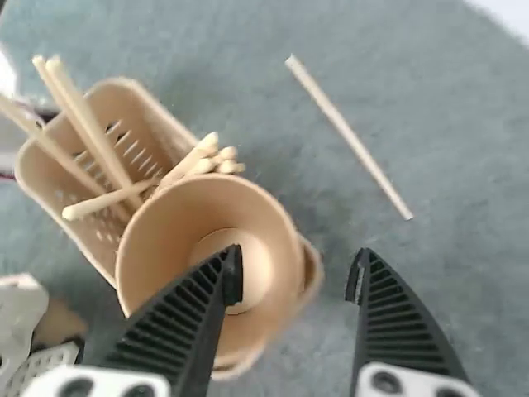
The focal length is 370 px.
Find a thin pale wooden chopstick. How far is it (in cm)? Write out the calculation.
Pixel: (293, 62)
Edges: (289, 58), (412, 217)
Size in the image = sqrt((412 - 289)^2 + (217 - 58)^2) = 201 px
Actual size: about 19.5 cm
Distance from the camera = focal length * actual size / size in the image = 370 * 19.5 / 201 = 35.9 cm
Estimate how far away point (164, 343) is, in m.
0.09
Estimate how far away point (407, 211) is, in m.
0.34
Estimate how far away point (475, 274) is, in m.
0.32
